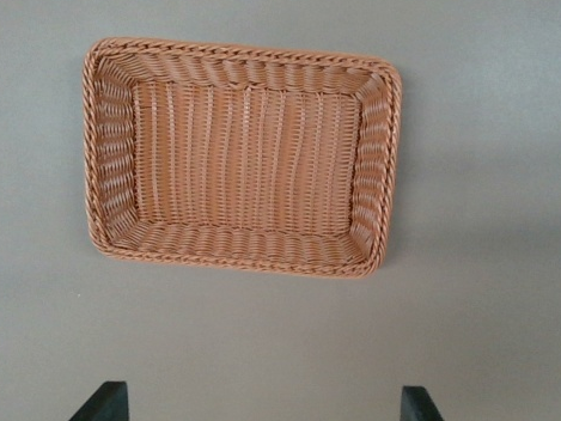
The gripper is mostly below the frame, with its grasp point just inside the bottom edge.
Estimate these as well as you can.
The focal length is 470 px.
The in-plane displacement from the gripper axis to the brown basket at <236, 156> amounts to 6.1 cm to the left and 12.4 cm up.
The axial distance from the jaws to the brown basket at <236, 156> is 41.5 cm.
